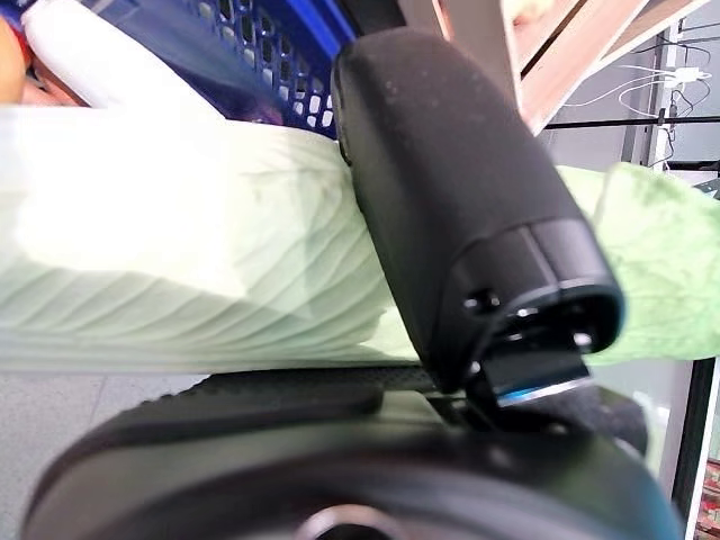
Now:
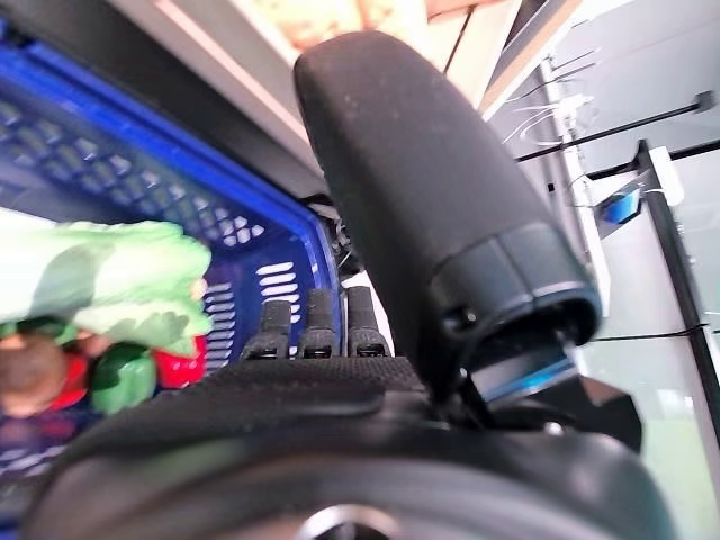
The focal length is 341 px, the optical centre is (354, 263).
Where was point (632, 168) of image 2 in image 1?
[716, 168]
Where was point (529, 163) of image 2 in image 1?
[613, 130]
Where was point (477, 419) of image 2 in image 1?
on the gripper
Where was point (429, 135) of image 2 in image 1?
moved
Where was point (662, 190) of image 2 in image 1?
out of view
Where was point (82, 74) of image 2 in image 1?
out of view
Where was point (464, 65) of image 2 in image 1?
out of view
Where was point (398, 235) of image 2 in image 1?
on the gripper
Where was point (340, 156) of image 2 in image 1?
on the gripper
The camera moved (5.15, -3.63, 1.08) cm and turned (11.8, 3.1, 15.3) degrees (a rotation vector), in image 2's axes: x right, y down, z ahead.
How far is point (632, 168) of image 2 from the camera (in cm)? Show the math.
Match in image 1: (716, 168)
Lens distortion: small
Without the rotation = (716, 168) rotated by (-11.8, -3.1, -15.3) degrees = (636, 164)
Parallax in x = 636 - 632 = 4 px, too small to triangulate
Depth by eye ≈ 160.6 cm
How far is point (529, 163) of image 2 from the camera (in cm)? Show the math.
Match in image 1: (613, 130)
Lens distortion: small
Without the rotation = (613, 130) rotated by (-11.8, -3.1, -15.3) degrees = (538, 155)
Parallax in x = 538 - 529 = 9 px, too small to triangulate
Depth by eye ≈ 136.9 cm
